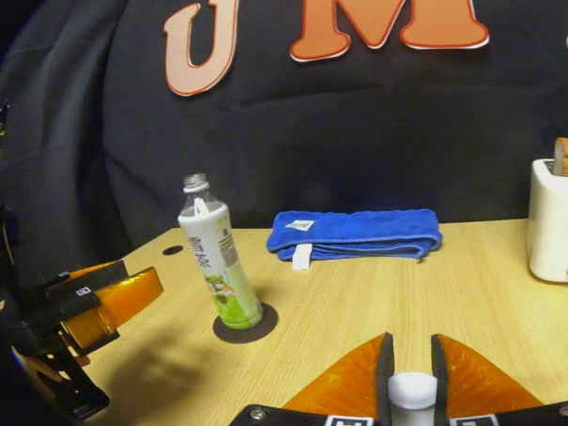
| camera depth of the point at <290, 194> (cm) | 71 |
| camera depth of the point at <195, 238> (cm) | 35 |
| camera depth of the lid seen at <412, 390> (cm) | 9 |
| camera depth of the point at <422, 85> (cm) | 48 |
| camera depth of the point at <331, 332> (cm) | 35 |
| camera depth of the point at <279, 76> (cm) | 59 |
